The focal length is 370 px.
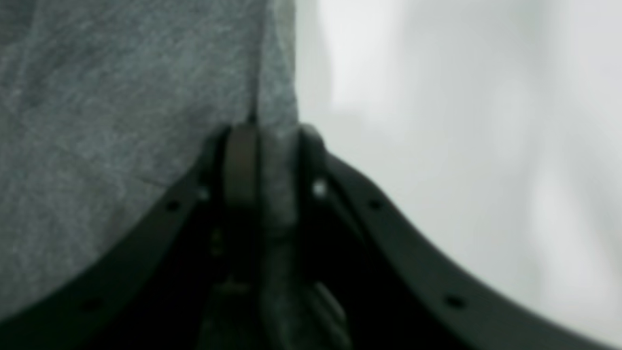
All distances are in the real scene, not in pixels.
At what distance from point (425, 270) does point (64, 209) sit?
11.5 cm

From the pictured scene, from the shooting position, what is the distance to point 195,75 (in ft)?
0.40

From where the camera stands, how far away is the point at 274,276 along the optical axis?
0.312 feet

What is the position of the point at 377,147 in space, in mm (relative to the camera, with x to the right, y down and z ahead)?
(24, -10, 140)

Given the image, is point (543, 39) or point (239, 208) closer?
point (239, 208)

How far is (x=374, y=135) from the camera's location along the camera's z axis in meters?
0.14

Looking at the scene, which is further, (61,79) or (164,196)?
(61,79)

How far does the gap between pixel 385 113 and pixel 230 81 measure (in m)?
0.06

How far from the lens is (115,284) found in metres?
0.06

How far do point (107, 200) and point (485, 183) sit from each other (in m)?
0.13

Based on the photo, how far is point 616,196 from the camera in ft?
0.40

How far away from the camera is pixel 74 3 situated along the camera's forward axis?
130 millimetres

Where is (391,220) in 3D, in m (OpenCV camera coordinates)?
(0.016, 0.009, 0.077)

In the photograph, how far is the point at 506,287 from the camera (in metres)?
0.12

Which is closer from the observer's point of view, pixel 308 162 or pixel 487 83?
pixel 308 162

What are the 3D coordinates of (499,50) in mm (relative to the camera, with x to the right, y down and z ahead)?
(65, -43, 135)

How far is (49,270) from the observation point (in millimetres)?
117

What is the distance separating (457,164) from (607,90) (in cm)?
5.0

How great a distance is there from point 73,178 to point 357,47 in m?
0.12

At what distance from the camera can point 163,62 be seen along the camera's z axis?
0.12 metres

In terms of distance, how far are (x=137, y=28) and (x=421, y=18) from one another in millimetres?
104
